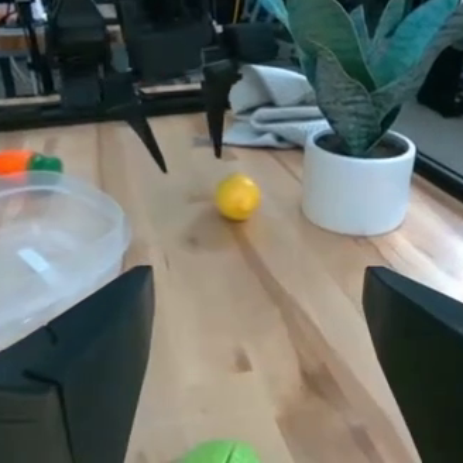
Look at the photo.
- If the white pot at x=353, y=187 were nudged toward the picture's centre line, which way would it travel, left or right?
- Left
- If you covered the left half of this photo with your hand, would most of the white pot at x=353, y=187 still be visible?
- Yes
